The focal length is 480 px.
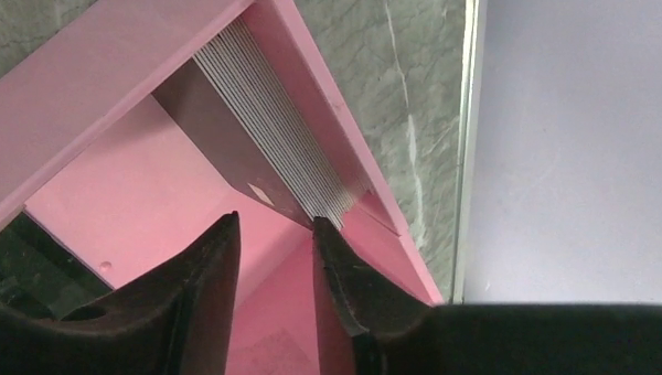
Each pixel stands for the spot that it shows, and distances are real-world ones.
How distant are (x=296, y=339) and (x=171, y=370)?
145 millimetres

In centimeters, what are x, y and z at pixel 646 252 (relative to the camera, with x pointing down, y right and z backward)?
(3.8, 18.4, -29.7)

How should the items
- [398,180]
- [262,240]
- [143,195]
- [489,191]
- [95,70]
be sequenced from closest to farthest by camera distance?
[95,70], [143,195], [262,240], [398,180], [489,191]

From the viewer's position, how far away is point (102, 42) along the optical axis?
0.361 ft

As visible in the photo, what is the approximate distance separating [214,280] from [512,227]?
0.32 m

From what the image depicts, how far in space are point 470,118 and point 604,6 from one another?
3.48 inches

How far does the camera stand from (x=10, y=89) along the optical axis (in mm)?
118

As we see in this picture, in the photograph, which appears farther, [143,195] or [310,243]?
[310,243]

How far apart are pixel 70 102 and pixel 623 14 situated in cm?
25.8

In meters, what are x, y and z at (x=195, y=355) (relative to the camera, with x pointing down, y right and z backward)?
(0.030, -0.024, -0.085)

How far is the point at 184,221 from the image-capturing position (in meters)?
0.19

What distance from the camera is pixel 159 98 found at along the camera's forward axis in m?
0.16

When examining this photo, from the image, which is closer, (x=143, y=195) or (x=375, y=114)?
(x=143, y=195)

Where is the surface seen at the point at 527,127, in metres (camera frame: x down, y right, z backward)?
(-0.040, 0.128, -0.322)

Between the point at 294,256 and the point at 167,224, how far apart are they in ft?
0.23

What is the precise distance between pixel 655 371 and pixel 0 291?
0.589 feet

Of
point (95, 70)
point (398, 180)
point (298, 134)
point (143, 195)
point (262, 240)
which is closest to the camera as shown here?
point (95, 70)

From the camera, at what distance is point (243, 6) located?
93mm

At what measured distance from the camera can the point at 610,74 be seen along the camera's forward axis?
0.863 ft

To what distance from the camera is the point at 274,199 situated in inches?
6.54

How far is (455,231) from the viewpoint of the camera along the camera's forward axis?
13.43 inches

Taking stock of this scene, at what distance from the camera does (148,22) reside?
10.5 cm

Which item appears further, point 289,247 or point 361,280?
point 289,247
